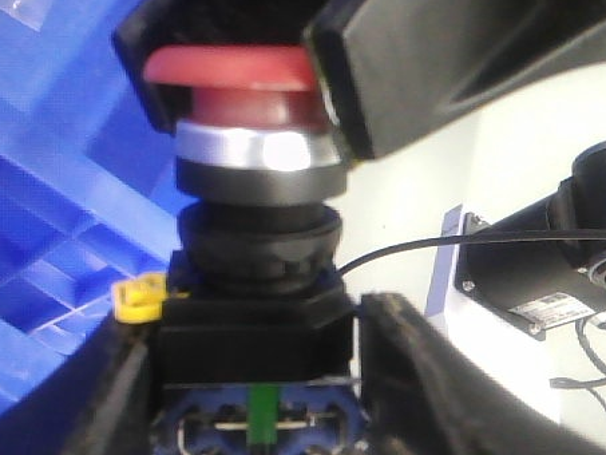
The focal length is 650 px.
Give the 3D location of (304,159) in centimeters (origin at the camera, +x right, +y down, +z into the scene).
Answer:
(0.0, -1.0, 10.1)

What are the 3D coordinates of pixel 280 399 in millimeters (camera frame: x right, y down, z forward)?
(-4, 29, 112)

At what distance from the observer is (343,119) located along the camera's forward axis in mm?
93

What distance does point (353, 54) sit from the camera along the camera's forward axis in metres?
0.087

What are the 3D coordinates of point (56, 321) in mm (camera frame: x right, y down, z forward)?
(-103, 39, 271)

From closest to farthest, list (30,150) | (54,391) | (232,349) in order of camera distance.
(54,391), (232,349), (30,150)

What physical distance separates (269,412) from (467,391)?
0.038 metres

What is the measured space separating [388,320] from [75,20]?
0.357m

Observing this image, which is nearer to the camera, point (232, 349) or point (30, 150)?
point (232, 349)

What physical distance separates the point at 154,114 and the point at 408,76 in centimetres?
4.7

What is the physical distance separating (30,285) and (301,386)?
0.576ft

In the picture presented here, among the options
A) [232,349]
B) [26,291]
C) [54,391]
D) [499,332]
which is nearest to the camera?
[54,391]

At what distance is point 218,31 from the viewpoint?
0.407ft

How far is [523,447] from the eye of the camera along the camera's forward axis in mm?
73

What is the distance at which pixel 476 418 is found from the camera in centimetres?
7.9

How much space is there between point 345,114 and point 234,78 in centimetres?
1.7

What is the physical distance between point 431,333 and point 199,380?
37 millimetres

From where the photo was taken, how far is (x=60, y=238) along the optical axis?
8.33 inches

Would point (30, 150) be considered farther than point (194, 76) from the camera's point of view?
Yes

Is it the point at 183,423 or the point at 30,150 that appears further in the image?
the point at 30,150

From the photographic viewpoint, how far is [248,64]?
3.72 inches

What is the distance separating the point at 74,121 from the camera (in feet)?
1.227

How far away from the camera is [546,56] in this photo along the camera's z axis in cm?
10.8
